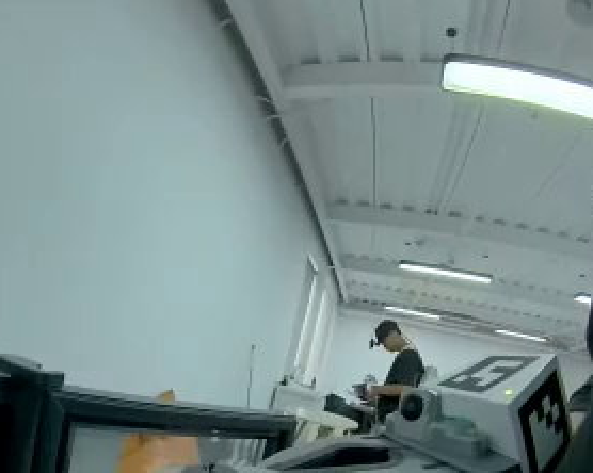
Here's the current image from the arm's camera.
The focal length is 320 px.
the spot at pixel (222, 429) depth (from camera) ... 0.374 m
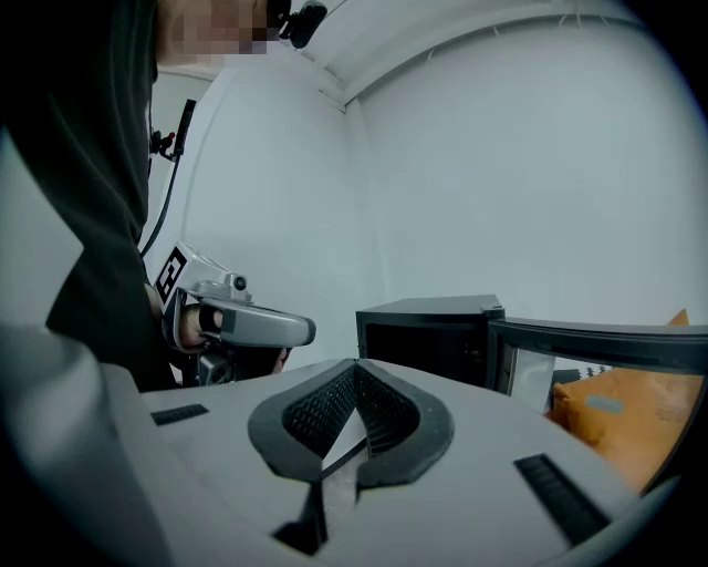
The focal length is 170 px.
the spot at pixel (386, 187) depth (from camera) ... 0.970 m
